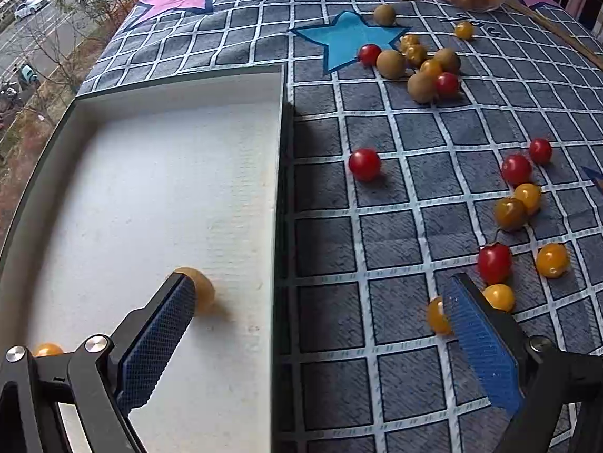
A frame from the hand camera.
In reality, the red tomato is 21 mm wide.
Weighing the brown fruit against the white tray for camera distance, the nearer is the brown fruit.
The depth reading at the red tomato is 206 mm.
